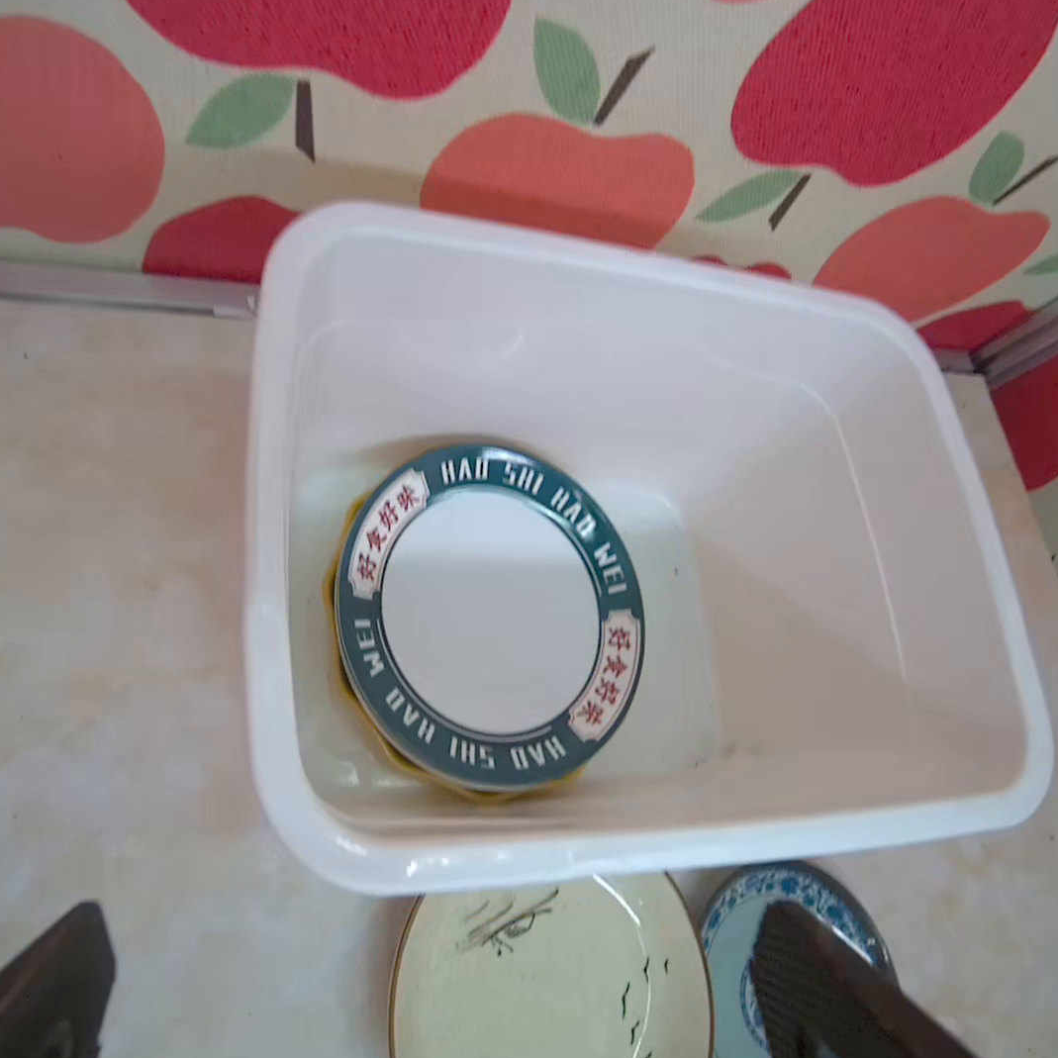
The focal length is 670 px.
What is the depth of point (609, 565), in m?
0.412
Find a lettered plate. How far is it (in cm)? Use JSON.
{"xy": [486, 596], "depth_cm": 41.7}
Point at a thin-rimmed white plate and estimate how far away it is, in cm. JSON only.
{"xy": [552, 1008], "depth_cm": 35.3}
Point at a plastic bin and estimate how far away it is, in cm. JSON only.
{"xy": [743, 406], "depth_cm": 38.7}
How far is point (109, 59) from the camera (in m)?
0.326
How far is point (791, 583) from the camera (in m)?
0.401
